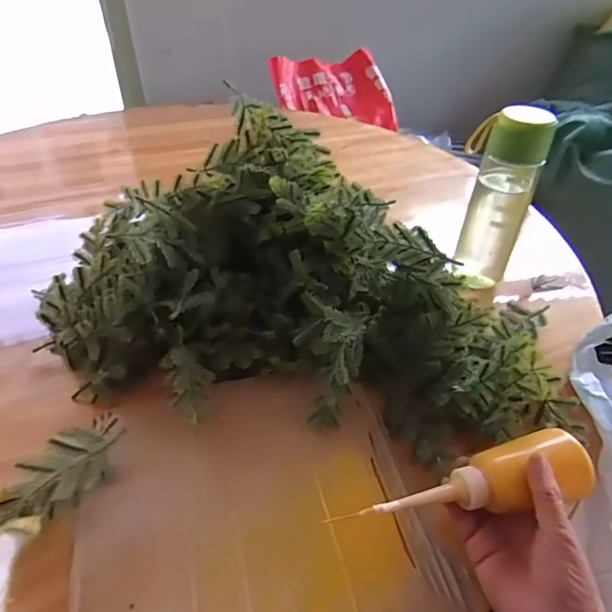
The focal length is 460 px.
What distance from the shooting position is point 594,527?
1.511 ft

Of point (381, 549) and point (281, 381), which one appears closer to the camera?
point (381, 549)

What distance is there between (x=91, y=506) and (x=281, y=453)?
0.539 feet

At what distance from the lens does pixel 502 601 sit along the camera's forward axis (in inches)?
13.00

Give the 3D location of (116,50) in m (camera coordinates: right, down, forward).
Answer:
(-0.554, -0.749, 1.352)

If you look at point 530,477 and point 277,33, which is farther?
point 277,33

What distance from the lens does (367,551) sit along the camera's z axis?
14.36 inches

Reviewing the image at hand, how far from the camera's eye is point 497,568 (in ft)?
1.129

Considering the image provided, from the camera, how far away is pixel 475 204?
57.2 centimetres

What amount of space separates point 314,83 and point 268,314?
1030 millimetres

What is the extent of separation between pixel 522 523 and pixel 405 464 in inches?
4.15

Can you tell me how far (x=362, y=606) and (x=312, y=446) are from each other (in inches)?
5.16

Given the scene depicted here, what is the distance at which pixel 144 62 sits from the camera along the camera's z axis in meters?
1.808

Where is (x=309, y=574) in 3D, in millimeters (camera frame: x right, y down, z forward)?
(3, 204, 352)

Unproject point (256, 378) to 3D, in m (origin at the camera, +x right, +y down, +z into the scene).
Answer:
(-0.049, 0.072, 0.457)

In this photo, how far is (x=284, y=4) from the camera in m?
1.708

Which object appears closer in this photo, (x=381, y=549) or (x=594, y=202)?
(x=381, y=549)

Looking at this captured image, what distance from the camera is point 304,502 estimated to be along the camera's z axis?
15.33 inches

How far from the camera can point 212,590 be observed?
33.9cm

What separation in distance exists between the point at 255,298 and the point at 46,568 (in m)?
0.290

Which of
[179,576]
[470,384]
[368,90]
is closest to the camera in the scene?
[179,576]

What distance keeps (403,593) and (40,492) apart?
281 mm

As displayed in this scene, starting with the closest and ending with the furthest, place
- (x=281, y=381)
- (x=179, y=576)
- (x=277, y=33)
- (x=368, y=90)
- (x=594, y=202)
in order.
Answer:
(x=179, y=576) → (x=281, y=381) → (x=594, y=202) → (x=368, y=90) → (x=277, y=33)
